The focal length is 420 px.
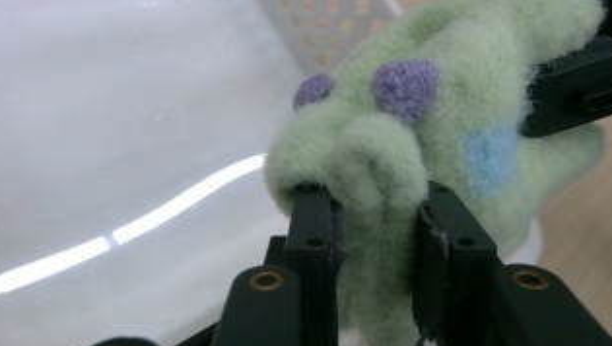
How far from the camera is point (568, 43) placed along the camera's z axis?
0.347 ft

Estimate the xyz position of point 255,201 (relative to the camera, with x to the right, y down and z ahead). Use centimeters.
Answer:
(-2.6, 1.5, 22.3)

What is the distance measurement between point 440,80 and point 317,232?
0.04 metres

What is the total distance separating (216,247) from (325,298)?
0.14 meters

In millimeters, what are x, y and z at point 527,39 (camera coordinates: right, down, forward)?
(59, -36, 109)

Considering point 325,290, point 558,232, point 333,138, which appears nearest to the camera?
point 325,290

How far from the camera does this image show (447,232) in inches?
2.92

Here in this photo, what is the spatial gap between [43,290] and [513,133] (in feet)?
0.58

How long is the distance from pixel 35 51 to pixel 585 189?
40.3 cm

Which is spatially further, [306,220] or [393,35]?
[393,35]

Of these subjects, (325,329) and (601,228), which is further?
(601,228)

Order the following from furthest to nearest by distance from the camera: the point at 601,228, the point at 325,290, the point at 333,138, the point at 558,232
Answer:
the point at 601,228 > the point at 558,232 > the point at 333,138 > the point at 325,290

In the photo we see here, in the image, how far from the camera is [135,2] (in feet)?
0.79

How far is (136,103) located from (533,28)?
182 mm

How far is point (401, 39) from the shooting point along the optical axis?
4.38 inches

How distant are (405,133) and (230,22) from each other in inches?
8.10

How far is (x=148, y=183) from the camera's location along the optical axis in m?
0.20

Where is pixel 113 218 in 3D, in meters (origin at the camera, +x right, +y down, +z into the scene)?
(-0.084, 0.020, 0.192)

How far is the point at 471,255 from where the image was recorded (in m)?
0.07

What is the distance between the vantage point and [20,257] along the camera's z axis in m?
0.17

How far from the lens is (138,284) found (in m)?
0.18

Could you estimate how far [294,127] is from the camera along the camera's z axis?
0.10 meters

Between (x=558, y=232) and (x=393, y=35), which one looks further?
(x=558, y=232)
